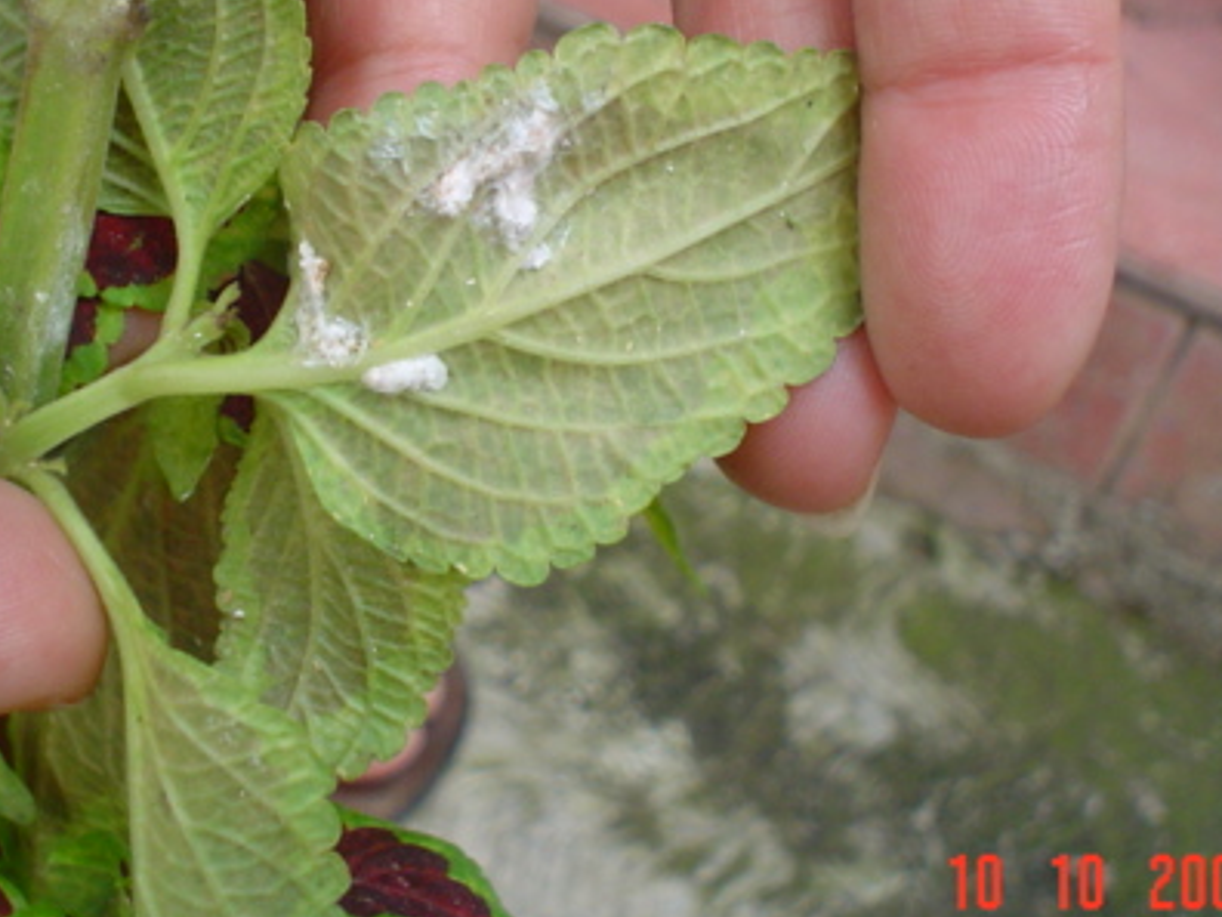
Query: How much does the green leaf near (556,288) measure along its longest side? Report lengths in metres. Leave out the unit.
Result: 0.056
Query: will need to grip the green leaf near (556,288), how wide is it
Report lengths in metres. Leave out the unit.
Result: 0.039
